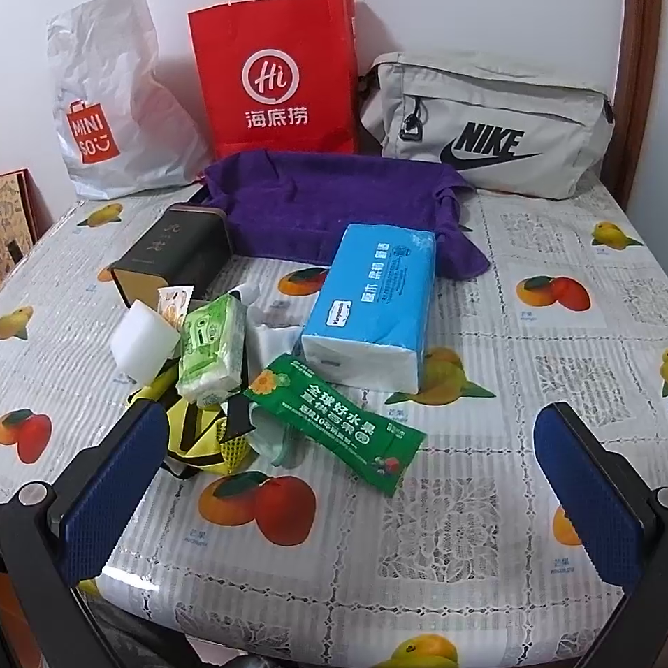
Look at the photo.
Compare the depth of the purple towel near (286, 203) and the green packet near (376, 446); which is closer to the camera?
the green packet
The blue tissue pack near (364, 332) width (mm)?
around 88 mm
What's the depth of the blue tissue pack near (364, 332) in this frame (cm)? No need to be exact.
around 31 cm
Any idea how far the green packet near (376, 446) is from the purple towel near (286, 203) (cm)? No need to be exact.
around 38 cm
